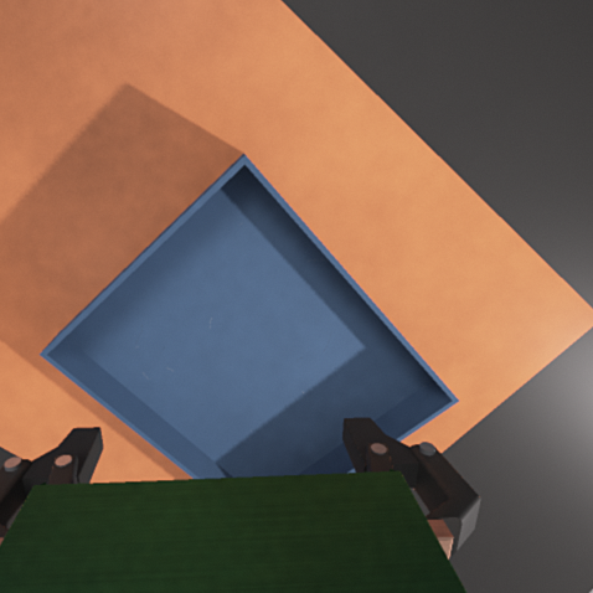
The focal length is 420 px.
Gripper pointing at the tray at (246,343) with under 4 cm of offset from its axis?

Yep.

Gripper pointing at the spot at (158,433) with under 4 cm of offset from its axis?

Nope.

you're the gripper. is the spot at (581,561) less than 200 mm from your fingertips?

Nope.

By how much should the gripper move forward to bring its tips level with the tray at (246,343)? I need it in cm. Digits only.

11.3

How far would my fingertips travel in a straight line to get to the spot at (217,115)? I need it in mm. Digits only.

159

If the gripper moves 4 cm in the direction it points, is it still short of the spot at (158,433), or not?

Yep.

